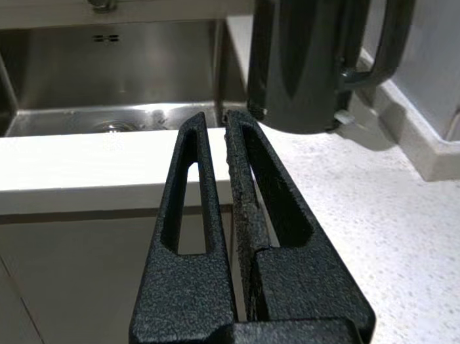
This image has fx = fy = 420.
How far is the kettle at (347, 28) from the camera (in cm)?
44.4
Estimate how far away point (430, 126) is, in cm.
46.9
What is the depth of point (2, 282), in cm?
59.1
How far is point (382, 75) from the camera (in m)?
0.436
